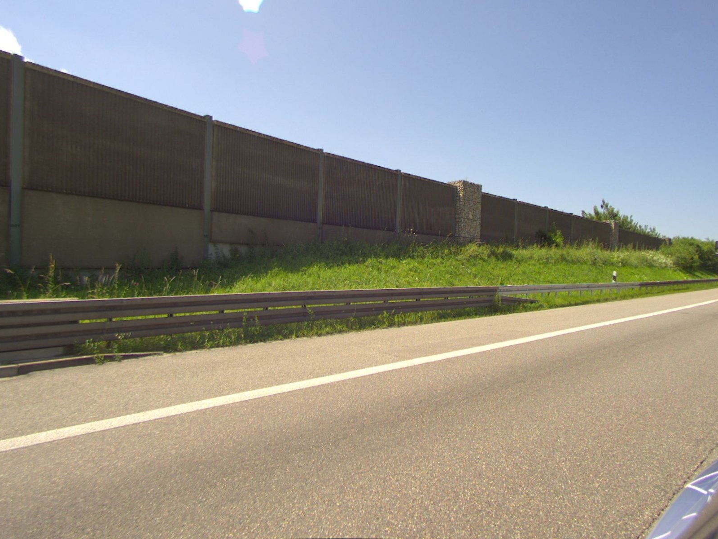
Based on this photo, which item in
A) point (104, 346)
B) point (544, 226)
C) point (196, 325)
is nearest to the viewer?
point (104, 346)

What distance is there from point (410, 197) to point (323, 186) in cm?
563

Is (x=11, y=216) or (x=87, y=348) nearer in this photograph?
(x=87, y=348)

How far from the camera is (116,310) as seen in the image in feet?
23.5

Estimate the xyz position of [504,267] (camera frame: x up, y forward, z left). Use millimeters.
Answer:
(136, 23661, -7601)

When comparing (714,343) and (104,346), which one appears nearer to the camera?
(104,346)

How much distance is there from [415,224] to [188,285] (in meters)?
13.1

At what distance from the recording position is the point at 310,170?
17.1 m

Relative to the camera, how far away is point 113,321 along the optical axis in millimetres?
7120

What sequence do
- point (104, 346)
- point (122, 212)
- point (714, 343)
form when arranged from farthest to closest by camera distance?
point (122, 212), point (714, 343), point (104, 346)

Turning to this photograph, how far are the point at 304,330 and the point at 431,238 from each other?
14.7 meters

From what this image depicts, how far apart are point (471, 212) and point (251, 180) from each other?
14.4m

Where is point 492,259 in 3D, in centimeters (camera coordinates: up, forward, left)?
(51, 2364, -699)

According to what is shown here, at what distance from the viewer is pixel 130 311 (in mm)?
7290

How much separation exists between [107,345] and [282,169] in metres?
9.88

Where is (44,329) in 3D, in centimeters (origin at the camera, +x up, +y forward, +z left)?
(-86, 650, 470)

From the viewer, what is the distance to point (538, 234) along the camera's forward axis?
32.1m

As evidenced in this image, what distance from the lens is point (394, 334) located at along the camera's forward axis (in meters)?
9.62

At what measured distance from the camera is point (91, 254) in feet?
36.0

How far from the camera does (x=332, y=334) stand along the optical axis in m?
9.63

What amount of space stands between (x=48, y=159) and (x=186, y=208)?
3.69m

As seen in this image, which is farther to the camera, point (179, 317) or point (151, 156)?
point (151, 156)

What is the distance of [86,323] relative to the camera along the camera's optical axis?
22.5 feet
